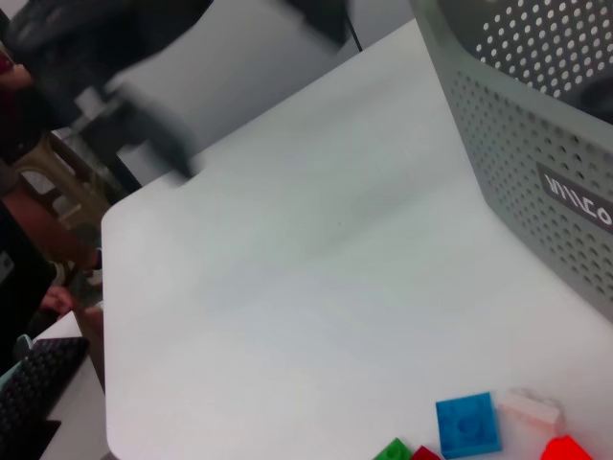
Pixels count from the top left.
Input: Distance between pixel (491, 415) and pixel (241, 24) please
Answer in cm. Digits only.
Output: 66.5
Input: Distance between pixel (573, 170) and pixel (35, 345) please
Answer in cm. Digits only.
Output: 95.4
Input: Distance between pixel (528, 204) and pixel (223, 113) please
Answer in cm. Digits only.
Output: 63.0
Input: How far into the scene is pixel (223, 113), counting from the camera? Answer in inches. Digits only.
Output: 35.0
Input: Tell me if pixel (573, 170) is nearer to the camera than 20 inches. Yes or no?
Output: Yes.
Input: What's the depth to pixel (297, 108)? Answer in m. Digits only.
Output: 0.723
